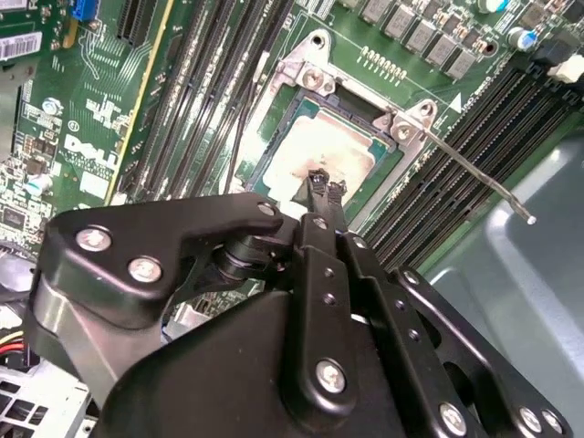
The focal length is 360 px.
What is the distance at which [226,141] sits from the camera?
16.9cm

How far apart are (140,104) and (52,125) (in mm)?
70

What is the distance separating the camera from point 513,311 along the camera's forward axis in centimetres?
15.1

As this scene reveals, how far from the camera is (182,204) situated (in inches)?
3.74

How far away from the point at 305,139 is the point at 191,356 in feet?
0.387

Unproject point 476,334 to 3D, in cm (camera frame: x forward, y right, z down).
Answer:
(10.7, 5.5, 3.5)

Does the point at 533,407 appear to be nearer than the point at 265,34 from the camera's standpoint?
Yes

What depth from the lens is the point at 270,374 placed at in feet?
0.215

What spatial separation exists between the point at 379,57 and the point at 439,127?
43 millimetres

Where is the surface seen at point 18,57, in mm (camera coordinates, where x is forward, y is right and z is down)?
(118, -90, -52)

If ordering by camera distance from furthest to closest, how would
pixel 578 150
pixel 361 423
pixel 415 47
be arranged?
pixel 578 150 → pixel 415 47 → pixel 361 423

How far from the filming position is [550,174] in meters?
0.168

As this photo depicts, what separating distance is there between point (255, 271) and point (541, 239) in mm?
131

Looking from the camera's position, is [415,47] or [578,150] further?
[578,150]

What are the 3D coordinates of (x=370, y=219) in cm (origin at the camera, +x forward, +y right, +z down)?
(19.0, 4.2, 0.2)

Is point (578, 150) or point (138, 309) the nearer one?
point (138, 309)

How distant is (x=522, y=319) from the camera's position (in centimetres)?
14.6

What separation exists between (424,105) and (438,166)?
0.029m

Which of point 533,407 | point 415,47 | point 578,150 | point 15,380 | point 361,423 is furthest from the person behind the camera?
point 15,380

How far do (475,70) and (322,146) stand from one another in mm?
71

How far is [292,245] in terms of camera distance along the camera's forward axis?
0.114 m

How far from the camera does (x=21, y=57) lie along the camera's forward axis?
11.9 cm

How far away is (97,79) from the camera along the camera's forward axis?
0.517 ft
